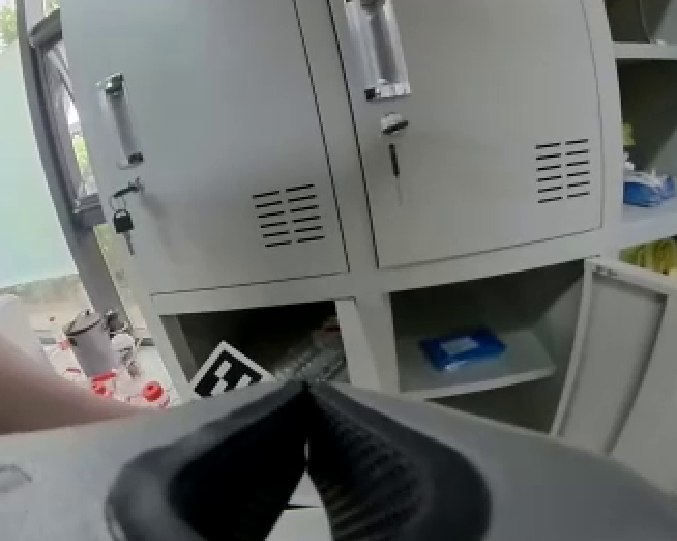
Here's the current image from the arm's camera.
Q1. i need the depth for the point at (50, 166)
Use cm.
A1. Around 96.9 cm

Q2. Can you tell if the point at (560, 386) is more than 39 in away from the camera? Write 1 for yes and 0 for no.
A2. 0

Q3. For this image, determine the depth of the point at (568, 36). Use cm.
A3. Around 22.6 cm

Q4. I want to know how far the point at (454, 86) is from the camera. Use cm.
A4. Around 25.6 cm

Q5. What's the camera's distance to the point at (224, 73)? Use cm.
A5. Around 26.0 cm

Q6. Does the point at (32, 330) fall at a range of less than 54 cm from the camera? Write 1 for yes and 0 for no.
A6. 0

